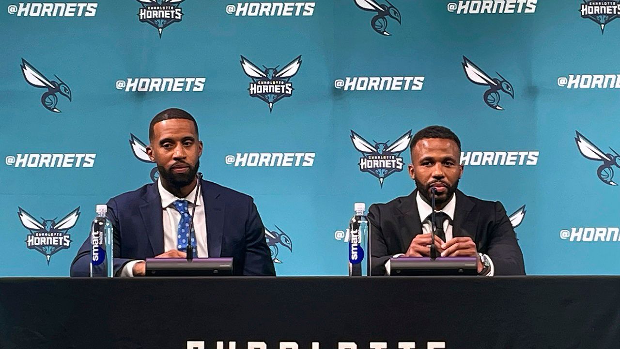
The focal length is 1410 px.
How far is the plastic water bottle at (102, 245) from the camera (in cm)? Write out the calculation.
Opposite edges: (102, 204), (101, 276)
True span ~ 22.2 cm
Apparent span = sqrt((102 - 101)**2 + (276 - 204)**2) = 72 px
Depth = focal length * true span / apparent span = 1410 * 22.2 / 72 = 434.8 cm
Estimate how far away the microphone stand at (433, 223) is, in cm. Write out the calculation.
Opposite edges: (434, 187), (433, 259)
True span ~ 20.7 cm
Apparent span = sqrt((434 - 433)**2 + (259 - 187)**2) = 72 px
Depth = focal length * true span / apparent span = 1410 * 20.7 / 72 = 405.4 cm
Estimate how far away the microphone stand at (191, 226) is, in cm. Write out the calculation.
Opposite edges: (198, 172), (189, 261)
True span ~ 25.6 cm
Apparent span = sqrt((198 - 189)**2 + (261 - 172)**2) = 89 px
Depth = focal length * true span / apparent span = 1410 * 25.6 / 89 = 405.6 cm
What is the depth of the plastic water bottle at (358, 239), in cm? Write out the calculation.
Opposite edges: (359, 202), (358, 276)
True span ~ 23.8 cm
Apparent span = sqrt((359 - 358)**2 + (276 - 202)**2) = 74 px
Depth = focal length * true span / apparent span = 1410 * 23.8 / 74 = 453.5 cm
